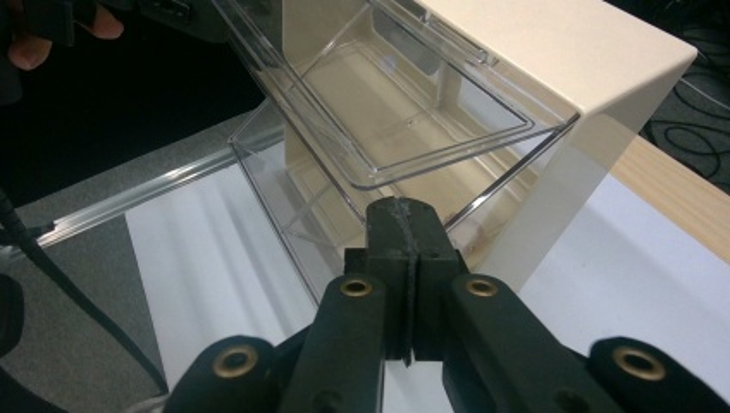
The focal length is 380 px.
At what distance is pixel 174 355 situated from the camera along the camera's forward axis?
1.111ft

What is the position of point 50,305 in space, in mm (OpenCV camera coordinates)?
(-899, 285, 1065)

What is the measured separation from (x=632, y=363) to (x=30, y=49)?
0.292 meters

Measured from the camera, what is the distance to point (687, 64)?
147 mm

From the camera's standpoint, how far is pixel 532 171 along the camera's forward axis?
0.492 ft

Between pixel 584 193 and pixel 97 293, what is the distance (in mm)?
1274

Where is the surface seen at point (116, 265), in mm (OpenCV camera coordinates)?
(-749, 181, 1122)

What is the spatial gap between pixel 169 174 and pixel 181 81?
431mm

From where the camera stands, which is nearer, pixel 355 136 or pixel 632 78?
pixel 632 78

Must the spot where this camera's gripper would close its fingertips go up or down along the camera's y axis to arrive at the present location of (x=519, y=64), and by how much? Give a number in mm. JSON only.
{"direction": "up", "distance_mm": 62}

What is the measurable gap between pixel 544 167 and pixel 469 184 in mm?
118

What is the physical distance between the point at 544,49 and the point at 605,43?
2.4 centimetres

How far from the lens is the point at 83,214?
1241 millimetres

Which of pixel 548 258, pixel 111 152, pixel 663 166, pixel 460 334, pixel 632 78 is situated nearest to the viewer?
pixel 460 334

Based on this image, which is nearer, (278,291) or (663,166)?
(278,291)

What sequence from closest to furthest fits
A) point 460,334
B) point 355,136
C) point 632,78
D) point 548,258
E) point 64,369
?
point 460,334
point 632,78
point 355,136
point 548,258
point 64,369

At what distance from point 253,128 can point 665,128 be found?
1544 mm

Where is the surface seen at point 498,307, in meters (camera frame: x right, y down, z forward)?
(0.023, 0.018, 0.065)

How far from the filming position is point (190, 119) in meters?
1.109

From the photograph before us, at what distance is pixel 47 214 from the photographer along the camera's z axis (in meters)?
1.252

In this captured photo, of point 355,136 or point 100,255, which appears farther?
point 100,255

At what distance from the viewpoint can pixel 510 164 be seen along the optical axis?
26.9cm

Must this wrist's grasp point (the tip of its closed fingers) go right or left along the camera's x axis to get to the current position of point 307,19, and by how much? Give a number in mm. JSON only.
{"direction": "left", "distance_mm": 60}

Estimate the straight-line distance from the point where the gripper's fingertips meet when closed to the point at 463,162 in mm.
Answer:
182

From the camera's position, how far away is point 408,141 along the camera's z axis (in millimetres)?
292

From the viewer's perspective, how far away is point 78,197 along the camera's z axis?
1.284 m

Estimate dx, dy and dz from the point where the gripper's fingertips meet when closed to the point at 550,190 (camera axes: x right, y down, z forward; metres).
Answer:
(0.076, -0.014, 0.058)
